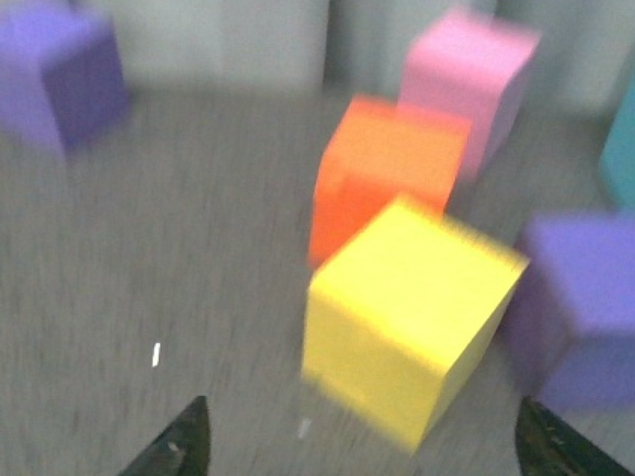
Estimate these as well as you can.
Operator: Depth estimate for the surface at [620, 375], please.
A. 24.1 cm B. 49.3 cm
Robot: A.
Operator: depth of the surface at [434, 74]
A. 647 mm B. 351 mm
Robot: B.
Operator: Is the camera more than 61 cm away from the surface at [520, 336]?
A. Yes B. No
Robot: B.
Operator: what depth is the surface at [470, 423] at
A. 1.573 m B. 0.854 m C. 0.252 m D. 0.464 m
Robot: C.
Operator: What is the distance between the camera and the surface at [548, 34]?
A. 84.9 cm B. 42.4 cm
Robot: B.
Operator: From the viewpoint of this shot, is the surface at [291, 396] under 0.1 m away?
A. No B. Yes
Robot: A.
